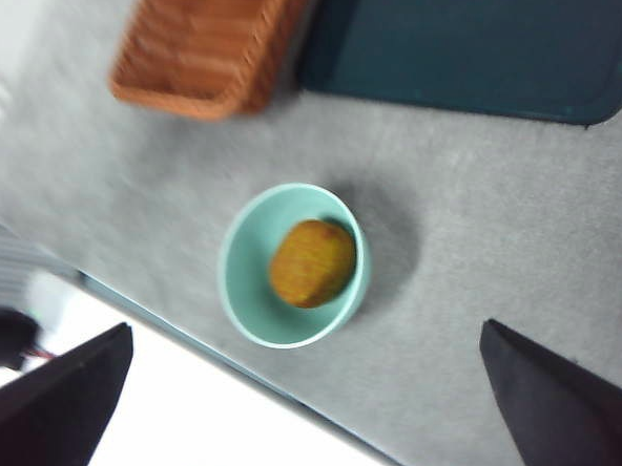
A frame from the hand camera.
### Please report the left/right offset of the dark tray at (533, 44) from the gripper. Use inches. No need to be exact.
right: 6 inches

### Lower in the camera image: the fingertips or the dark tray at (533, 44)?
the fingertips

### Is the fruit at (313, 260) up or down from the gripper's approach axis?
down

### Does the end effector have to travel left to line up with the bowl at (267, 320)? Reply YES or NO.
YES

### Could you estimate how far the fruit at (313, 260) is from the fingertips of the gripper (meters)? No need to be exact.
0.22 meters

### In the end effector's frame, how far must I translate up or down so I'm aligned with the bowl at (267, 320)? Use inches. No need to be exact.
down: 5 inches

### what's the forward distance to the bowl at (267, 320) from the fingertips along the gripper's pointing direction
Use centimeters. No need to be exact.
21 centimeters

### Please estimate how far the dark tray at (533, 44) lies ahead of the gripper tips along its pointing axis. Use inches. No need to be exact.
10 inches

